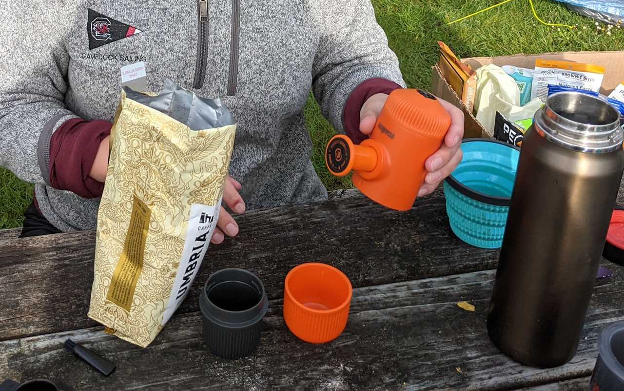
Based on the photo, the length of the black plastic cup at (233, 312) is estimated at 8.3 cm.
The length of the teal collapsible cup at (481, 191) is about 11.7 cm.
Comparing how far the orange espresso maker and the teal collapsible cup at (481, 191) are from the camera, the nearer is the orange espresso maker.
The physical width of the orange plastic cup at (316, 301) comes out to 6.4 cm.
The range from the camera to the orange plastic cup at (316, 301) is 92.8 cm.
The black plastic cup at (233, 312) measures 5.9 cm across.
